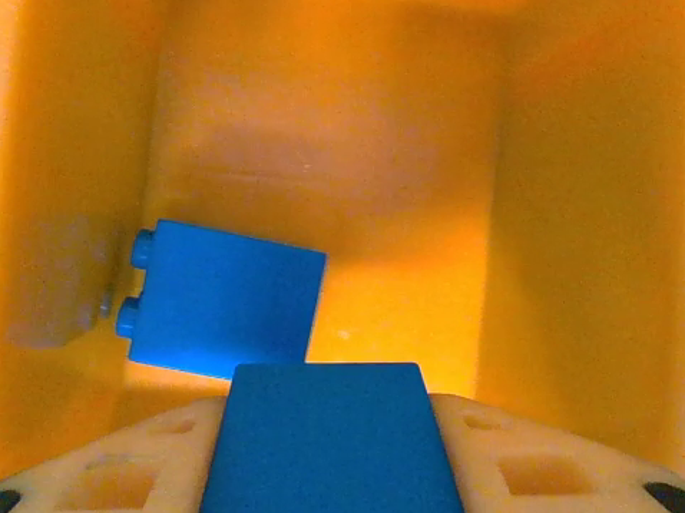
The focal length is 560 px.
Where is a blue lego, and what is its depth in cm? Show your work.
Position in the image: (328, 466)
Endpoints: (214, 459), (446, 459)
Size in pixels = 446 - 214 = 232 px
Physical size ≈ 3.1 cm
Depth = focal length * physical size / size in pixels = 560 * 3.1 / 232 = 7.5 cm
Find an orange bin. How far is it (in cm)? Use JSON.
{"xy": [459, 82], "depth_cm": 16.0}
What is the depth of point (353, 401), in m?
0.086
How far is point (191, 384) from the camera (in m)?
0.151
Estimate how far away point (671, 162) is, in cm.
9.2
